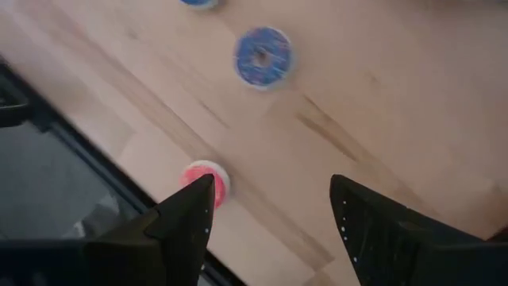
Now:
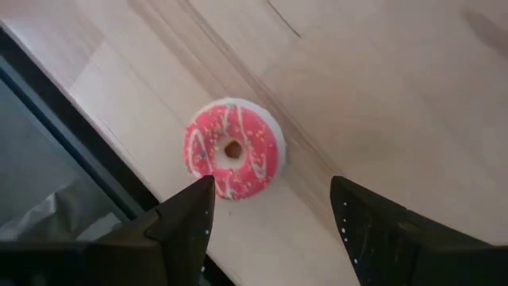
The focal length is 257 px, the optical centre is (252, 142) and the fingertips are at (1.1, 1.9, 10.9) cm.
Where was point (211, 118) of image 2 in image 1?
[192, 172]
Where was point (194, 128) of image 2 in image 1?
[184, 177]
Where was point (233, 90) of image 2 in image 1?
[203, 155]
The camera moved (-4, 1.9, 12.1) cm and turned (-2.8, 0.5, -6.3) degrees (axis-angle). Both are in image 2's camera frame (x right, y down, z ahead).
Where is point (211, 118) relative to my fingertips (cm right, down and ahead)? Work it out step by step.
Same point in image 1: (192, 172)
Lens distortion: small
With the camera's turn undone = (192, 172) rotated by (2.8, -0.5, 6.3) degrees = (188, 153)
Disparity in y = 153 − 118 = 35 px
Pixels from centre = 153 − 142 = 11 px
Depth = (focal length × move down − pixels from centre × move ahead) / disparity = (257 × 1.9 − 11 × 12.1) / 35 = (488.3 − 133.1) / 35 = 355.2 / 35 = 10.1 cm
Right of the camera = (x − centre x) × depth / focal length = (211 − 252) × 10.1 / 257 = -1.6 cm
Down from the camera = (y − centre y) × depth / focal length = (118 − 142) × 10.1 / 257 = -0.9 cm
Offset = (right, down, depth) − fingertips = (-1.6, -0.9, 10.1) − (1.1, 1.9, 10.9) = (-2.7, -2.8, -0.8) cm
Between the fingers? no
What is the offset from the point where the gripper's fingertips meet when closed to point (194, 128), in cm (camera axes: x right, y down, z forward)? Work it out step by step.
Same point in image 1: (184, 177)
Lens distortion: small
With the camera's turn undone = (184, 177) rotated by (2.8, -0.5, 6.3) degrees = (179, 157)
Disparity in y = 157 − 128 = 29 px
Pixels from centre = 157 − 142 = 15 px
Depth = (focal length × move down − pixels from centre × move ahead) / disparity = (257 × 1.9 − 15 × 12.1) / 29 = (488.3 − 181.5) / 29 = 306.8 / 29 = 10.6 cm
Right of the camera = (x − centre x) × depth / focal length = (194 − 252) × 10.6 / 257 = -2.4 cm
Down from the camera = (y − centre y) × depth / focal length = (128 − 142) × 10.6 / 257 = -0.6 cm
Offset = (right, down, depth) − fingertips = (-2.4, -0.6, 10.6) − (1.1, 1.9, 10.9) = (-3.5, -2.5, -0.3) cm
Between the fingers? no
